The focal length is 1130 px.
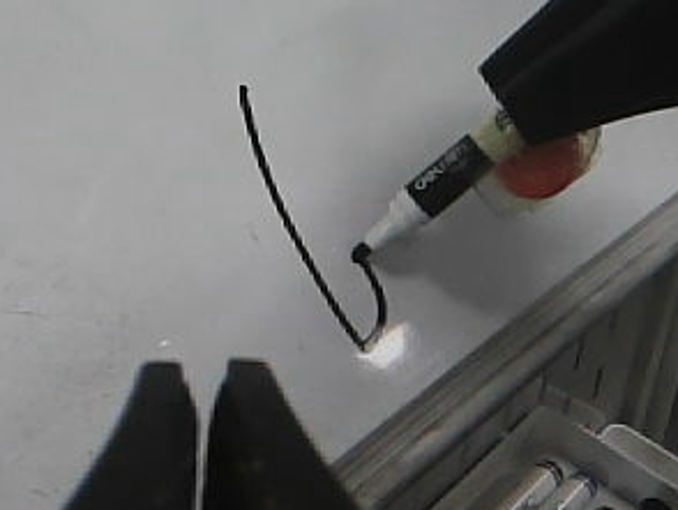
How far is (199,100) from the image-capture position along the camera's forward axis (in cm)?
37.2

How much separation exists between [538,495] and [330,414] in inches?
10.54

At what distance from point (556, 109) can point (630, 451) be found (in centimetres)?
44.0

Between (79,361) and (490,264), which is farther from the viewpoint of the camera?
(490,264)

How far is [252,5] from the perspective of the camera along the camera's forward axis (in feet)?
1.32

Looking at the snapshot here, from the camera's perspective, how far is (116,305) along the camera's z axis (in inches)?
12.89

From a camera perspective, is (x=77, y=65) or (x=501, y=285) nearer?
(x=77, y=65)

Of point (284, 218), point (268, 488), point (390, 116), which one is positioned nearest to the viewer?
point (268, 488)

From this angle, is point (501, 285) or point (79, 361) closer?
point (79, 361)

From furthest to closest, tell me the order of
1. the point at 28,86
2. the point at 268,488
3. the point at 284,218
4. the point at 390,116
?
1. the point at 390,116
2. the point at 284,218
3. the point at 28,86
4. the point at 268,488

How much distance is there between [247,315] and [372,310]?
52mm

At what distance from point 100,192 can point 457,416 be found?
14.4 centimetres

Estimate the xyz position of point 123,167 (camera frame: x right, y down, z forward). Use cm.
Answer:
(-6.6, -2.6, 34.4)

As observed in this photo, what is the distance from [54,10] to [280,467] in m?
0.28

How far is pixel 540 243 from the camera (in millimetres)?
460

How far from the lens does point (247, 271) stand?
36.2cm

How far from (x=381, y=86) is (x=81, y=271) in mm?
155

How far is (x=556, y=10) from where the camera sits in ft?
1.21

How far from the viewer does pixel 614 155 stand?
1.687 ft

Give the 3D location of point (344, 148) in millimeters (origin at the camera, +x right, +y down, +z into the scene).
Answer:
(2, -38, 407)

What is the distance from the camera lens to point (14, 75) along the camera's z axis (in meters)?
0.33

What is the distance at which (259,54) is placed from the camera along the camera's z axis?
15.59 inches

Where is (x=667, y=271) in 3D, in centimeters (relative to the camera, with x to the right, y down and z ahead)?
(14.3, 0.6, 53.0)
